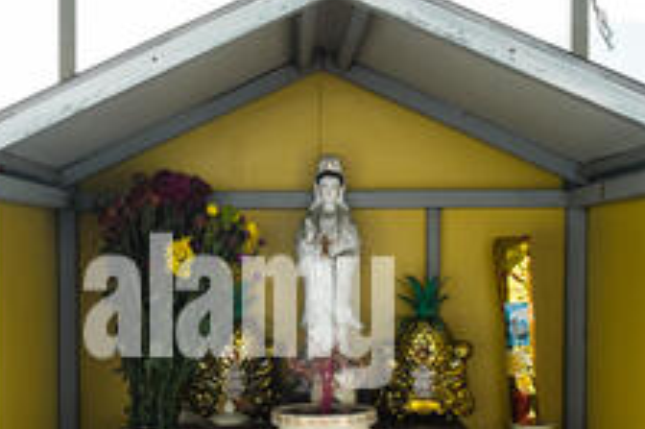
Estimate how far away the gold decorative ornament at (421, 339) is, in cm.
249.0
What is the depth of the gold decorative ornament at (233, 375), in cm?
247.5
